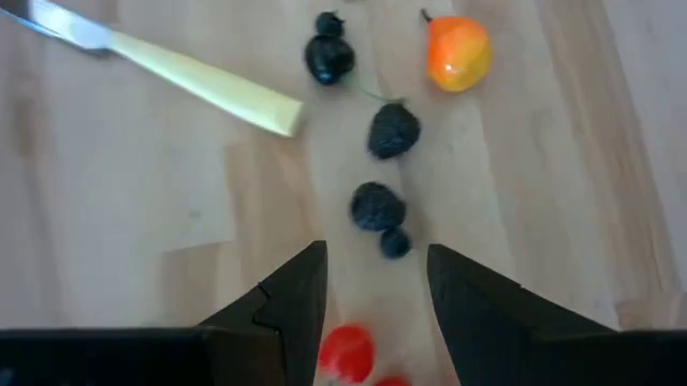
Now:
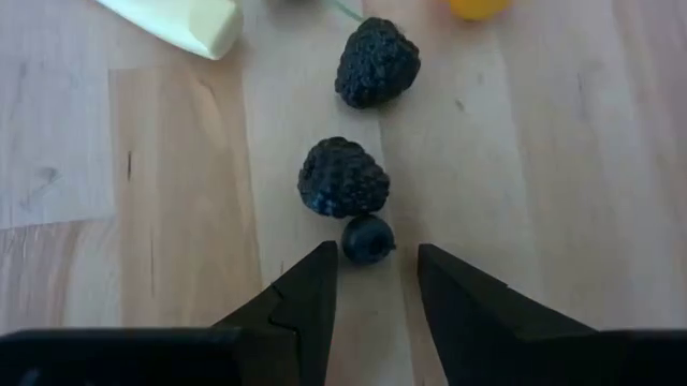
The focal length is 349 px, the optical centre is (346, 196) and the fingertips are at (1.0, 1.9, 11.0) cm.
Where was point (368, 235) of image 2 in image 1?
[395, 241]
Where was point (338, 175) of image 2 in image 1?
[374, 207]
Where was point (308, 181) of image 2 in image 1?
[356, 211]
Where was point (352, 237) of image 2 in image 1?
[385, 242]
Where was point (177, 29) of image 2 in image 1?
[267, 122]
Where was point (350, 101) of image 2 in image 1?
[377, 156]
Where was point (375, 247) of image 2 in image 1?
[400, 248]
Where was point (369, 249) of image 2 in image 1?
[396, 249]
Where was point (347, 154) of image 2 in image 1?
[378, 193]
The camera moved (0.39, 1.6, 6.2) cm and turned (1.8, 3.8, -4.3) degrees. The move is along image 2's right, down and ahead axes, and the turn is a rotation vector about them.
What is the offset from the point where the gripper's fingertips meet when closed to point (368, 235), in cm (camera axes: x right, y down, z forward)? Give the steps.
Same point in image 1: (395, 241)
Lens distortion: small
Corrected for the turn = (395, 241) rotated by (-1.8, -3.8, 4.3) degrees = (368, 255)
Shift in y = 255 - 235 = 20 px
Pixels from centre = 255 - 196 = 59 px
Depth = (focal length * move down - pixels from centre * move ahead) / shift = (349 * 1.6 - 59 * 6.2) / 20 = (558.4 - 365.8) / 20 = 192.6 / 20 = 9.6 cm
Right of the camera = (x - centre x) * depth / focal length = (368 - 346) * 9.6 / 349 = 0.6 cm
Down from the camera = (y - centre y) * depth / focal length = (235 - 196) * 9.6 / 349 = 1.1 cm
Offset = (right, down, depth) - fingertips = (0.6, 1.1, 9.6) - (1.0, 1.9, 11.0) = (-0.4, -0.8, -1.4) cm
Between the fingers? maybe
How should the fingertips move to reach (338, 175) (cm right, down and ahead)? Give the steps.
Same point in image 1: (374, 207)
Lens distortion: small
Corrected for the turn = (374, 207) rotated by (-1.8, -3.8, 4.3) degrees = (350, 219)
Shift in y = 219 - 175 = 44 px
Pixels from centre = 219 - 196 = 23 px
Depth = (focal length * move down - pixels from centre * move ahead) / shift = (349 * 1.6 - 23 * 6.2) / 44 = (558.4 - 142.6) / 44 = 415.8 / 44 = 9.5 cm
Right of the camera = (x - centre x) * depth / focal length = (338 - 346) * 9.5 / 349 = -0.2 cm
Down from the camera = (y - centre y) * depth / focal length = (175 - 196) * 9.5 / 349 = -0.6 cm
Offset = (right, down, depth) - fingertips = (-0.2, -0.6, 9.5) - (1.0, 1.9, 11.0) = (-1.2, -2.5, -1.5) cm
Between the fingers? no
